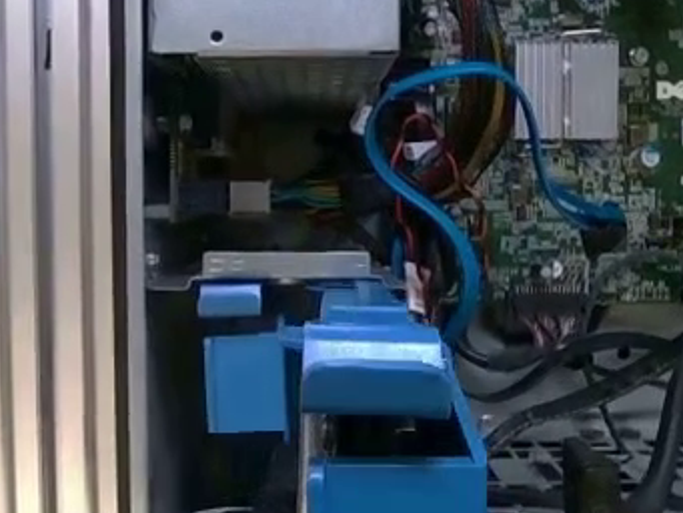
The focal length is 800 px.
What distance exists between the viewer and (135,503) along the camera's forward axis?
19.7cm

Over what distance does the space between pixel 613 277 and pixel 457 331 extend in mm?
129

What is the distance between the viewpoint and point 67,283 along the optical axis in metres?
0.356

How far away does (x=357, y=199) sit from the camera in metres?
0.289

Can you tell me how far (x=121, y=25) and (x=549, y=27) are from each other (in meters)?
0.214

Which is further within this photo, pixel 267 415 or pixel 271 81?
pixel 271 81

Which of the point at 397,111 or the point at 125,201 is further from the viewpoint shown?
the point at 397,111

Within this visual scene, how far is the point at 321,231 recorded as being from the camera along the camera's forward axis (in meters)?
0.300

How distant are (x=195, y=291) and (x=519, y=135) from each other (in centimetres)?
18.3

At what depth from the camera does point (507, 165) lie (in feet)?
1.133

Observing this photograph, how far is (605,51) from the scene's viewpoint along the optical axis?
1.107 ft

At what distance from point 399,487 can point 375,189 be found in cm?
19.1

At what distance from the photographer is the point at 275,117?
330 mm

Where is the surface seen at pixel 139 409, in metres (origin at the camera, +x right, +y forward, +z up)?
(-0.050, 0.196, -0.038)

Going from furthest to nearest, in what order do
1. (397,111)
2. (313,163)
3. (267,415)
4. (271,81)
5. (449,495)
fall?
(313,163) > (397,111) > (271,81) > (267,415) > (449,495)

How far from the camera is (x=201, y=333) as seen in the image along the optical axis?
21.5 centimetres

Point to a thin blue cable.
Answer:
(411,191)

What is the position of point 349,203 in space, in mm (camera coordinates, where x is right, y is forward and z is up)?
(3, 290, 19)
